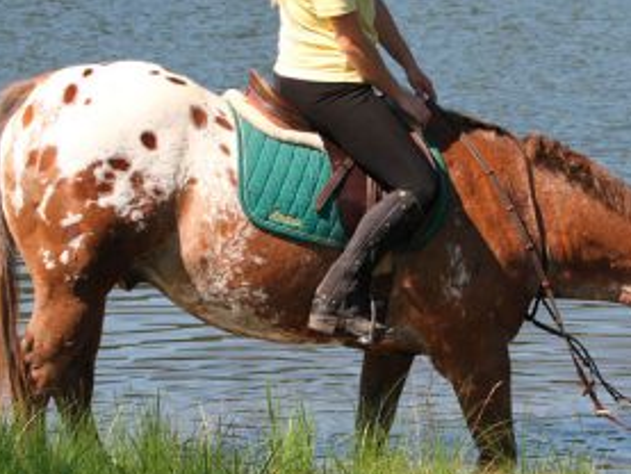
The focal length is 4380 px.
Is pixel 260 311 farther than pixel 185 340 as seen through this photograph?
No

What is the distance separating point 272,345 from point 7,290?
18.3 feet

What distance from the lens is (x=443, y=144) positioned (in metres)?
16.0

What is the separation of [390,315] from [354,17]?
4.28 feet

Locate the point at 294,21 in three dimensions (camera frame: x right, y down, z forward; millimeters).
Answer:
(-72, -756, 15397)

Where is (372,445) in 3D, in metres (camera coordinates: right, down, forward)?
(0.19, 0.70, 14.65)

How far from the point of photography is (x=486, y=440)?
16.2 m

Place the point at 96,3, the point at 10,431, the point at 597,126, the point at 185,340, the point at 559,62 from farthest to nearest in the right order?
the point at 96,3, the point at 559,62, the point at 597,126, the point at 185,340, the point at 10,431

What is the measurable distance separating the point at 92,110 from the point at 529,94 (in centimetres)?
2003

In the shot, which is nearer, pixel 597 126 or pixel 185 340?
pixel 185 340

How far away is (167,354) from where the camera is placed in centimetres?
2053

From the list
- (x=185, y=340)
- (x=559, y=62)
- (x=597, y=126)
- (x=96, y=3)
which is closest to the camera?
(x=185, y=340)

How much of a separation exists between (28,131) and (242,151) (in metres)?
0.76

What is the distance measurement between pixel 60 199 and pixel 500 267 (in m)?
1.80

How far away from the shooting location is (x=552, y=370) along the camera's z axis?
20.5 m

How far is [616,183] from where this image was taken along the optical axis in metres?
16.7

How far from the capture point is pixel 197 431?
1625cm

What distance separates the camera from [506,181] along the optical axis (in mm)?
16127

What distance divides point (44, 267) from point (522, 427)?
3821 mm

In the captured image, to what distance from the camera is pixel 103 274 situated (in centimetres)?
1545

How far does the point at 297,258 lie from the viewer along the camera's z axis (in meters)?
15.6

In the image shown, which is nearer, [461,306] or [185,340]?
[461,306]

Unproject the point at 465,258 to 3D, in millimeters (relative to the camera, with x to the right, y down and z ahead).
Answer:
(546, 79, 15919)
